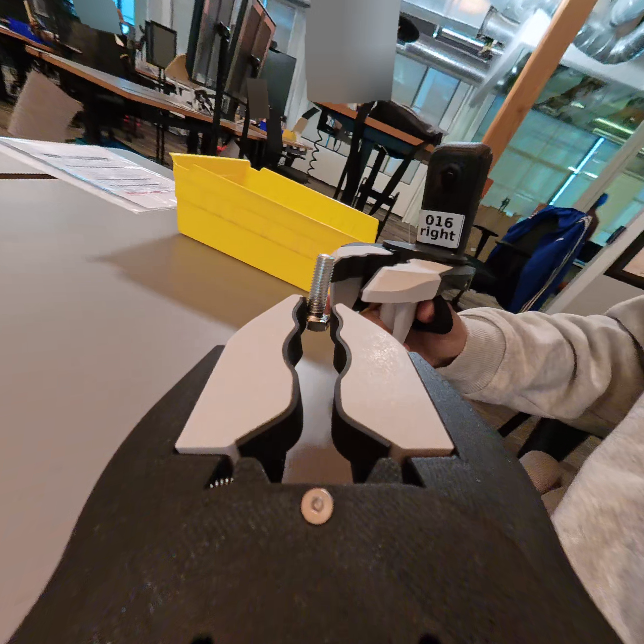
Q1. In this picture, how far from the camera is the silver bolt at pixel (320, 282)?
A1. around 5.1 inches

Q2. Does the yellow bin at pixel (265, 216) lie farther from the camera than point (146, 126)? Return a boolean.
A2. false

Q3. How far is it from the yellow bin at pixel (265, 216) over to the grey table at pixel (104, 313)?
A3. around 8.2 inches

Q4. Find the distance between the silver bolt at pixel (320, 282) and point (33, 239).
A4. around 13.5 inches

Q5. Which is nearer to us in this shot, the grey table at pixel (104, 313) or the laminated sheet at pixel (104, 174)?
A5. the grey table

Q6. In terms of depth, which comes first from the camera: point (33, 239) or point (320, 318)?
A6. point (320, 318)

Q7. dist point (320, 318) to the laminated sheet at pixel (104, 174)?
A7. around 23.3 inches

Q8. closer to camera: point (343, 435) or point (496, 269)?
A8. point (343, 435)

